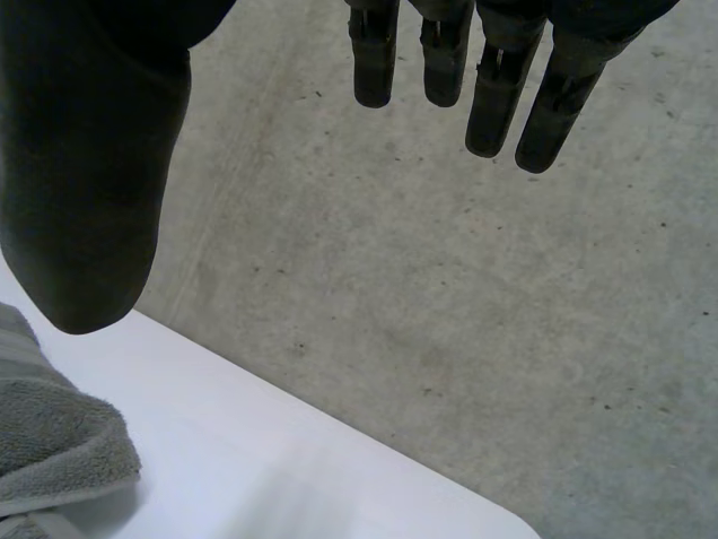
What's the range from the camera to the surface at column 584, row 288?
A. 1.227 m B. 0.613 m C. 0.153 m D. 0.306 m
B.

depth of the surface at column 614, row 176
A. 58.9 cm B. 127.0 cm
A.

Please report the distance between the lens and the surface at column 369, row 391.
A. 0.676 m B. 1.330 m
A.

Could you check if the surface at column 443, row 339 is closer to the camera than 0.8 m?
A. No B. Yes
B.

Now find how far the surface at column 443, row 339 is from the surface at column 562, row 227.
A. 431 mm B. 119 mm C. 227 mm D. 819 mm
C.

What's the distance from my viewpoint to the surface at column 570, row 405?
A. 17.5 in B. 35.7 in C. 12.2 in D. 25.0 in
D.

